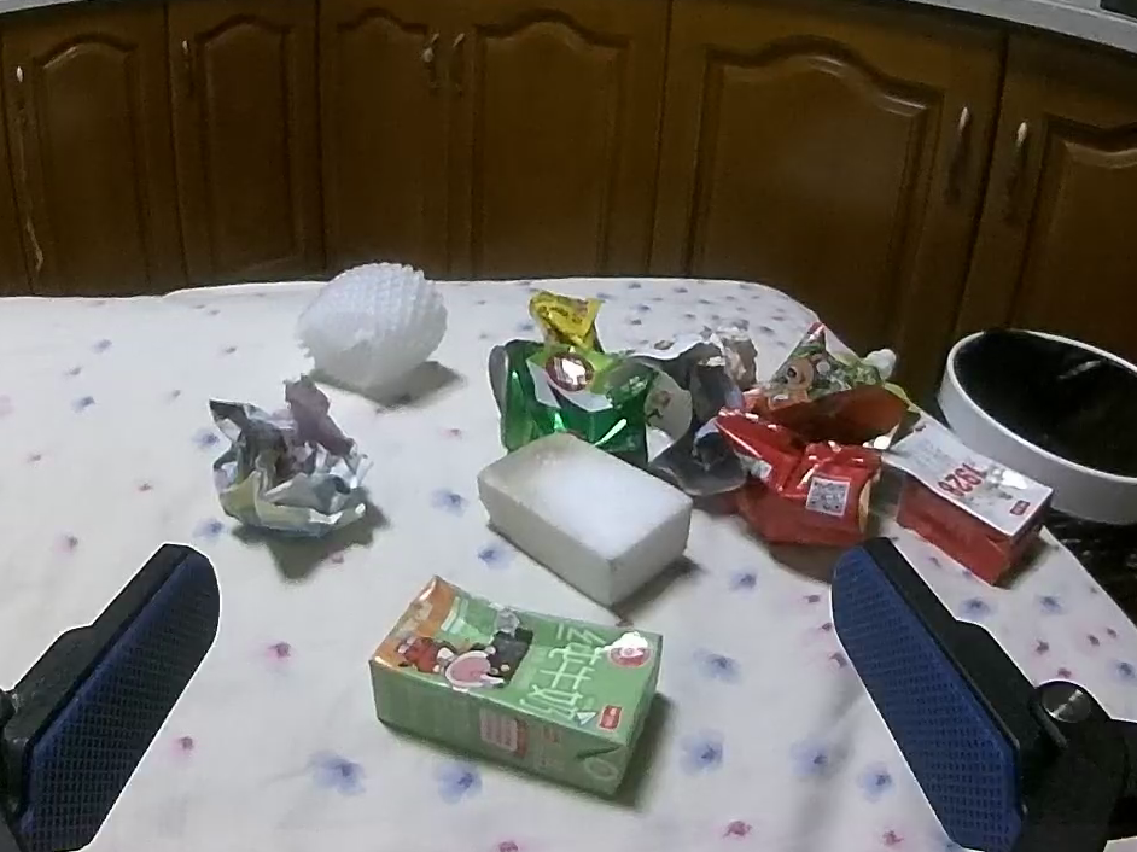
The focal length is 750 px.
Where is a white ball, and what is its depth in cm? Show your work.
Pixel: (372, 327)
Endpoints: (334, 278), (412, 370)
Size in pixels = sqrt((412 - 334)**2 + (370 - 278)**2) = 121 px
Real size ~ 6.9 cm
Distance = focal length * real size / size in pixels = 750 * 6.9 / 121 = 42.8 cm
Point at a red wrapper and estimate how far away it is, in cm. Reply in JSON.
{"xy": [808, 490], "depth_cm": 27.5}
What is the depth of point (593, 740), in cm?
18.1
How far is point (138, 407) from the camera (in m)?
0.383
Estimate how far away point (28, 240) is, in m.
1.182
